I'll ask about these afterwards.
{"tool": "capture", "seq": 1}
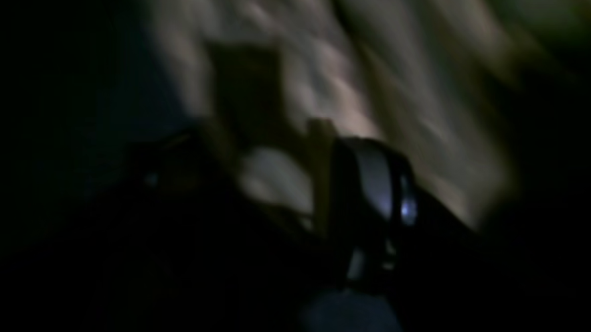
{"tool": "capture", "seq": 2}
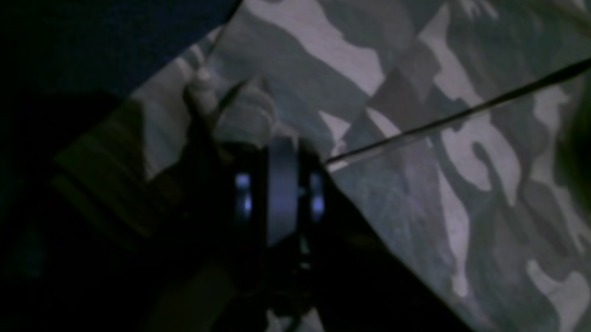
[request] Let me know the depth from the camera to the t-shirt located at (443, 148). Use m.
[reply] 0.162
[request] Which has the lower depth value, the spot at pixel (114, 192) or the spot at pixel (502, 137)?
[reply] spot at pixel (114, 192)
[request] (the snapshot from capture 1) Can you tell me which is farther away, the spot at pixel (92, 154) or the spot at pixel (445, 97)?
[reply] spot at pixel (92, 154)
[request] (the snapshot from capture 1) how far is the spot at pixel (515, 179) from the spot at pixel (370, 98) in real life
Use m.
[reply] 0.065
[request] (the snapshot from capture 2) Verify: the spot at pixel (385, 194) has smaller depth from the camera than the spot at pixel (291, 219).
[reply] Nope.
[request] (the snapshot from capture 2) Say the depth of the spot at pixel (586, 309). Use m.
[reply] 0.167
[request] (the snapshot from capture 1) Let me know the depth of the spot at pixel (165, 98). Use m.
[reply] 0.171
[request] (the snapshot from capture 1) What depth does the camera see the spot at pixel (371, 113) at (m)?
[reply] 0.153
